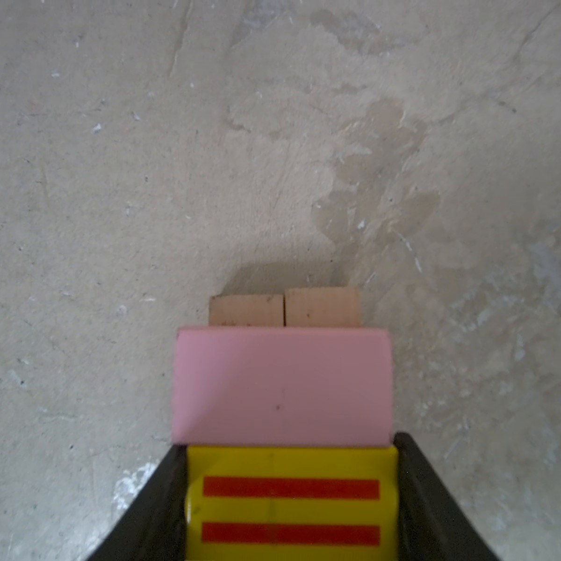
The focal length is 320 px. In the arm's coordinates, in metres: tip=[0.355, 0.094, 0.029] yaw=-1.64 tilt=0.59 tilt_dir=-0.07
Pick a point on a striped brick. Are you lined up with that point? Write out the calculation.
Striped brick: at (292, 508)
Where the gripper would land: (280, 459)
Gap right in the image ≈ 0.003 m
Gap up in the image ≈ -0.006 m
Image right, in the arm's axes = (cos(yaw), sin(yaw)) = (cos(-1.64), sin(-1.64)) = (-0.069, -0.998)
Image up, in the arm's axes = (-sin(yaw), cos(yaw)) = (0.998, -0.069)
Move = gap right × image right + gap up × image up = 0.003 × (-0.069, -0.998) + (-0.006) × (0.998, -0.069) = (-0.006, -0.003) m
Goal = tip + move = (0.355, 0.094) + (-0.006, -0.003) = (0.349, 0.091) m
Length of the move = √((-0.006)² + (-0.003)²) = 0.007 m
Lined up (within 0.02 m)? 0.007 < 0.02, so yes
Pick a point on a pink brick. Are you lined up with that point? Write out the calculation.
Pink brick: at (283, 384)
Where the gripper would land: (280, 459)
Gap right in the image ≈ 0.001 m
Gap up in the image ≈ 0.022 m
Image right, in the arm's axes = (cos(yaw), sin(yaw)) = (cos(-1.64), sin(-1.64)) = (-0.069, -0.998)
Image up, in the arm's axes = (-sin(yaw), cos(yaw)) = (0.998, -0.069)
Move = gap right × image right + gap up × image up = 0.001 × (-0.069, -0.998) + 0.022 × (0.998, -0.069) = (0.022, -0.003) m
Goal = tip + move = (0.355, 0.094) + (0.022, -0.003) = (0.377, 0.091) m
Length of the move = √(0.022² + (-0.003)²) = 0.022 m
Lined up (within 0.02 m)? 0.022 ≥ 0.02, so no
